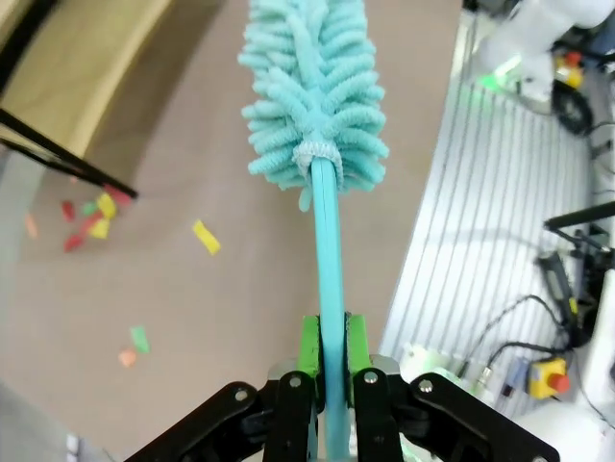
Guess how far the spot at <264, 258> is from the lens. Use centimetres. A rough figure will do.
Approx. 47 centimetres

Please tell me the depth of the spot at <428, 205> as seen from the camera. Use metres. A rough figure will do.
Approx. 0.65 metres

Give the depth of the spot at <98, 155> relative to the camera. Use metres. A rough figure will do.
Approx. 0.47 metres

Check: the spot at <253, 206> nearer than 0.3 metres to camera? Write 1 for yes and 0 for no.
0

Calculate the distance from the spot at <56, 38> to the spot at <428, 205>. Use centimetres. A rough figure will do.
Approx. 68 centimetres

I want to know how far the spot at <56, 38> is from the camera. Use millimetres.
Approx. 316 millimetres

